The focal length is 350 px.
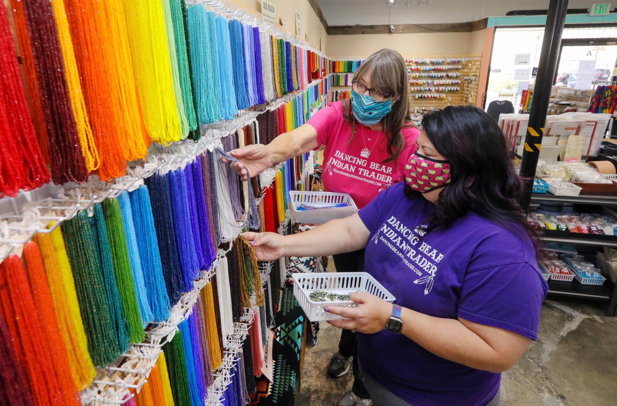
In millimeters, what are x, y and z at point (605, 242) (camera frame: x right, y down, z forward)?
(2662, 350, 3166)

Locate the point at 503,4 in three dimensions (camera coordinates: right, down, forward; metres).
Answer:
(4.70, -4.78, 8.52)

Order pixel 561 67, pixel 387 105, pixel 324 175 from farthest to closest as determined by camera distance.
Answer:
1. pixel 561 67
2. pixel 324 175
3. pixel 387 105

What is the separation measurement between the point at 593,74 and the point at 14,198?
9.35 metres

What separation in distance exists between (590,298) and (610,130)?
317 cm

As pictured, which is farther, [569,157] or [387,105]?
[569,157]

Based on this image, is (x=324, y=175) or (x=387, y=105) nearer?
(x=387, y=105)

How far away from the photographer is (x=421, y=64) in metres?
8.68

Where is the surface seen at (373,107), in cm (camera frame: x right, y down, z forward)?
(33, -48, 178)

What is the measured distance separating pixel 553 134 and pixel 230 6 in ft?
11.7

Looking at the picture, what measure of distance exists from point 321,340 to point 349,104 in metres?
1.98

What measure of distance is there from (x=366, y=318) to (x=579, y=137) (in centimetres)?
359

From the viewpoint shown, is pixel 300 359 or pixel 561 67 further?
pixel 561 67

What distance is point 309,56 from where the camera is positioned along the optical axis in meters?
3.21

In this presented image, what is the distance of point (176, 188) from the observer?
0.90 m

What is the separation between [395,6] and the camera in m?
9.02

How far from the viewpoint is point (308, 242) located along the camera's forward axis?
1.61 metres

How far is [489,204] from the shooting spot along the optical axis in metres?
1.13

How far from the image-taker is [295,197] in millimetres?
2367

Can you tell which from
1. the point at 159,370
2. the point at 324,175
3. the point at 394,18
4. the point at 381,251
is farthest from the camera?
the point at 394,18

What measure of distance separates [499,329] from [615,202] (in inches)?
116

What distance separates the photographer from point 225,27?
1.17 meters

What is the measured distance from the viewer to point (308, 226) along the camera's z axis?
9.53ft
